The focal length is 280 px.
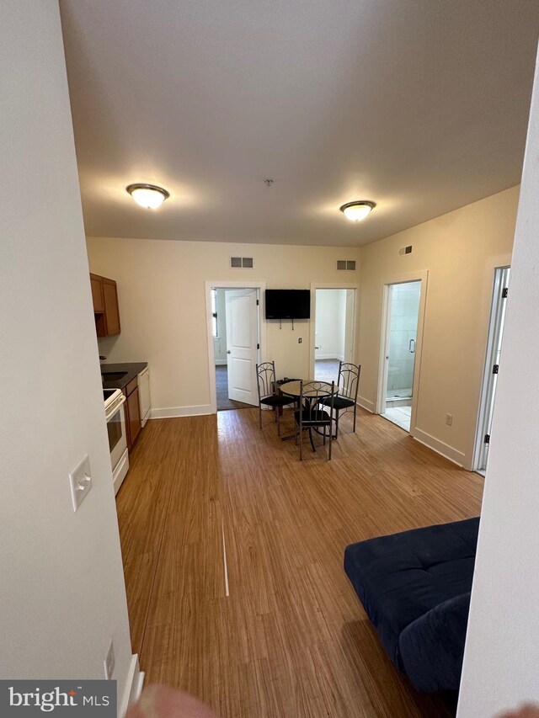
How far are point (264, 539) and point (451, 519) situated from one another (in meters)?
1.53

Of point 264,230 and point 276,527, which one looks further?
point 264,230

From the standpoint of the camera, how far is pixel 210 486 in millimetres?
2707

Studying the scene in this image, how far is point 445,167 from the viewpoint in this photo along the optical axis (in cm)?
202

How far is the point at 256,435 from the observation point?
3.81 metres

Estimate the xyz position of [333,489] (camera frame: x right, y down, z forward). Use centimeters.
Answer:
(62, 126, 264)

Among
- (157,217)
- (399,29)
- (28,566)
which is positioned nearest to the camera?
(28,566)

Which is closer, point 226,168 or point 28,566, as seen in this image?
point 28,566

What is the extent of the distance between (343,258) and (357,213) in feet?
6.69

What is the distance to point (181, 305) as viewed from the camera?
4215 millimetres

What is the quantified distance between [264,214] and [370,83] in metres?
1.78

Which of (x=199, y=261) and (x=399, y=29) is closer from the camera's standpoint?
(x=399, y=29)

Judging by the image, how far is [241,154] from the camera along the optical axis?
1.83 m

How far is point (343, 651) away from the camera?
4.54 ft

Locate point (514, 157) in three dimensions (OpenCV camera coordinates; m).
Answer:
(1.67, -1.37, 1.88)

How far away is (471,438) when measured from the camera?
2.88 metres

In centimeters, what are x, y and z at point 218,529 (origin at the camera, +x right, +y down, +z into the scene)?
(-40, 134, 216)

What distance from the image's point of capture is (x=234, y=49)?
1.12 metres

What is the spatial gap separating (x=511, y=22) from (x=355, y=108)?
0.62 metres

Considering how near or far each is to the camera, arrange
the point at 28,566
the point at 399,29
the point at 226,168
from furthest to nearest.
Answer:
1. the point at 226,168
2. the point at 399,29
3. the point at 28,566

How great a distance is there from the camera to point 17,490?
603mm

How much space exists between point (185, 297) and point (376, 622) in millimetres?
4058

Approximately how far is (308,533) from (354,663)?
80 cm
